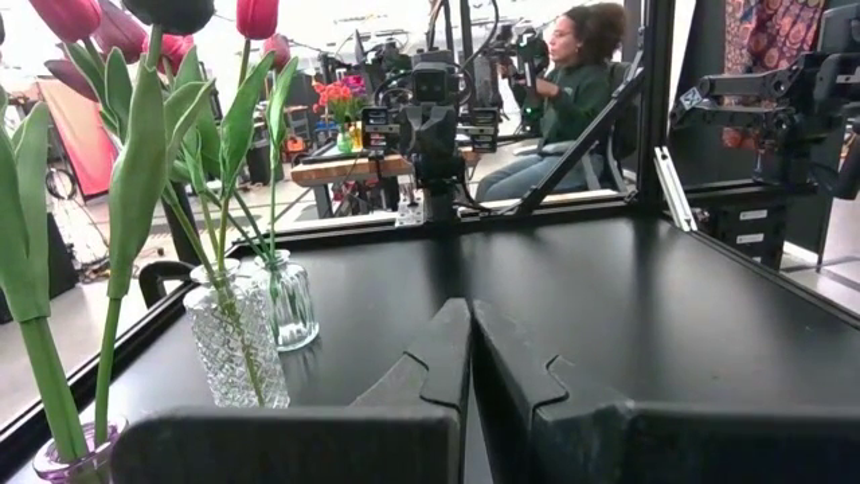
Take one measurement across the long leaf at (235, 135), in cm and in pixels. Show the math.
Actual span: about 8.1 cm
Edge pixels: (223, 183), (254, 67)
Span in pixels = sqrt((254 - 223)^2 + (183 - 67)^2) = 120 px
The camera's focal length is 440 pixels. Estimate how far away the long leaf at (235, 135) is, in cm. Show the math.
Depth = focal length * actual span / span in pixels = 440 * 8.1 / 120 = 29.7 cm
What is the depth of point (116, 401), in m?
0.405
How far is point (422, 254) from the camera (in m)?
0.676
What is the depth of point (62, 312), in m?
2.741
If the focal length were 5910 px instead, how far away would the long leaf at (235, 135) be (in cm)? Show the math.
Depth = focal length * actual span / span in pixels = 5910 * 8.1 / 120 = 398.9 cm
